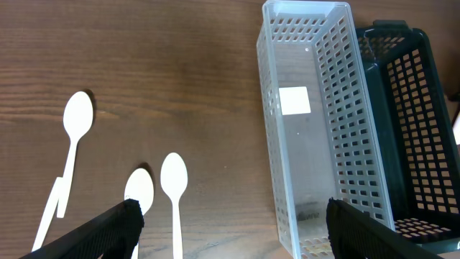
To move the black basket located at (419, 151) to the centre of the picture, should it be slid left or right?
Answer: left
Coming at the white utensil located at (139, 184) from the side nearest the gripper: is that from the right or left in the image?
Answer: right
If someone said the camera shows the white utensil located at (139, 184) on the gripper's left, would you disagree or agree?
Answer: agree
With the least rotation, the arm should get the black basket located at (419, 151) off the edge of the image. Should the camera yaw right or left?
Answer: left
